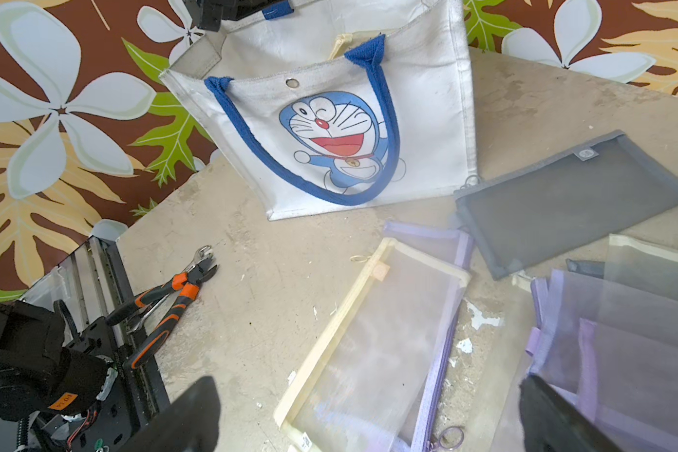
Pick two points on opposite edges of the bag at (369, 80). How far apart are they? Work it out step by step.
Actual size ≈ 30.1 cm
Opposite edges: (199, 123), (468, 56)
Apparent size = sqrt((468 - 199)^2 + (123 - 56)^2) = 277 px
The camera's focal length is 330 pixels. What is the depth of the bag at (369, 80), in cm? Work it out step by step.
Depth = focal length * actual size / apparent size = 330 * 30.1 / 277 = 35.9 cm
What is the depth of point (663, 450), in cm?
22.4
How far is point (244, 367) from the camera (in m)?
0.39
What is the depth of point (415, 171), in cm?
43.2
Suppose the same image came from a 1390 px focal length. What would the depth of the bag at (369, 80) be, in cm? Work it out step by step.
Depth = focal length * actual size / apparent size = 1390 * 30.1 / 277 = 151.0 cm
